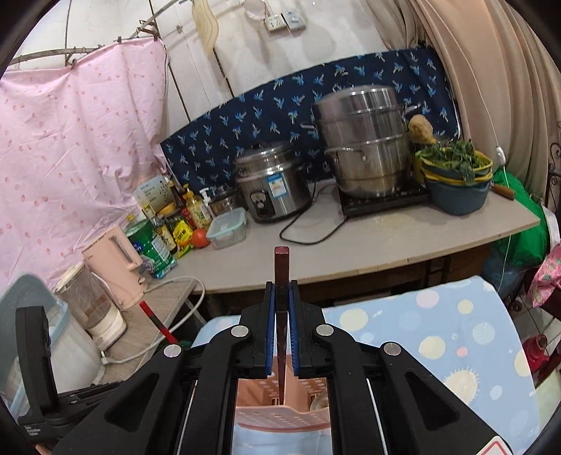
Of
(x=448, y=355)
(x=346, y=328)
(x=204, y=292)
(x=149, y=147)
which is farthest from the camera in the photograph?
(x=149, y=147)

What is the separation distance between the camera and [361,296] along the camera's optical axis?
60.3 centimetres

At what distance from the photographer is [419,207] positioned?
55.9 cm

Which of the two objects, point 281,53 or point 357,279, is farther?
point 281,53

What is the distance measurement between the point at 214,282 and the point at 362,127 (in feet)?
1.918

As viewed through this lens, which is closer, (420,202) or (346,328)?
(346,328)

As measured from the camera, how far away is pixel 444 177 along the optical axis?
1.381ft

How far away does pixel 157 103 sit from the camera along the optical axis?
0.861 metres

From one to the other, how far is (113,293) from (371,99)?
3.028 ft

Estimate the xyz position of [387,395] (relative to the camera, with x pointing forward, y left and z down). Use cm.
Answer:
(4.9, -3.4, 5.1)

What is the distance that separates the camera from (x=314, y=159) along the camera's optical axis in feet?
3.093

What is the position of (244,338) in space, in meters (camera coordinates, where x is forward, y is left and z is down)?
(0.073, 0.014, 0.038)

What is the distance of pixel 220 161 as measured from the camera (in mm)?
1011

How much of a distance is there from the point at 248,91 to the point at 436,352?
1.050 meters

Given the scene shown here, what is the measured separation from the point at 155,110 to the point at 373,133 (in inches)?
41.69

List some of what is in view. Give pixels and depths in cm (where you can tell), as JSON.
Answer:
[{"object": "dark maroon chopstick", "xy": [282, 266]}, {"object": "holder", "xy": [281, 410], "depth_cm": 16.1}]

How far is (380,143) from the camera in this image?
490 millimetres

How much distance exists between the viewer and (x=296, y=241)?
0.630 meters
